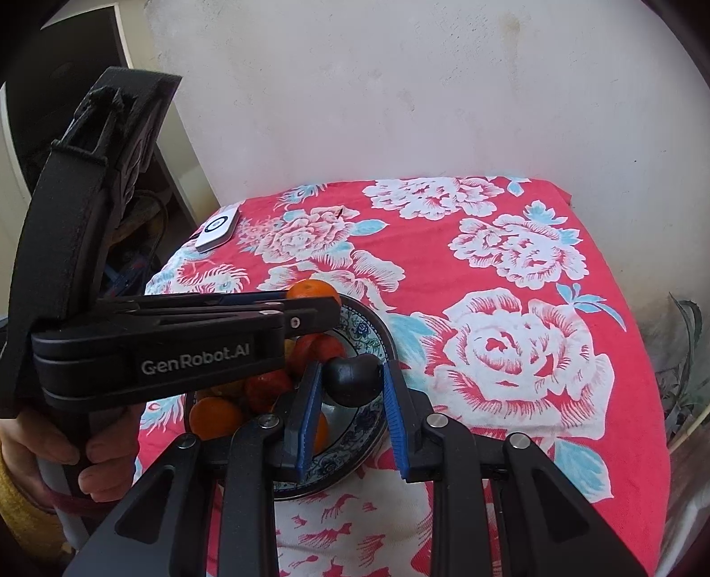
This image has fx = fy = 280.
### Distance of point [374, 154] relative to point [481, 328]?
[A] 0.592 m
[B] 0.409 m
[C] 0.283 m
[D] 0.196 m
C

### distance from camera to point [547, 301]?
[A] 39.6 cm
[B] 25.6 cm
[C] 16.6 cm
C

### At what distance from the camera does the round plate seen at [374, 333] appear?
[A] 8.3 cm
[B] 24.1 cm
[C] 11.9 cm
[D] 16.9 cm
D

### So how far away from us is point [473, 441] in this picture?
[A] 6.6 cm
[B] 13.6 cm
A

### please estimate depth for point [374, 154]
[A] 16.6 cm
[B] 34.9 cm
B

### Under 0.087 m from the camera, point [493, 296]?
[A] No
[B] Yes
A

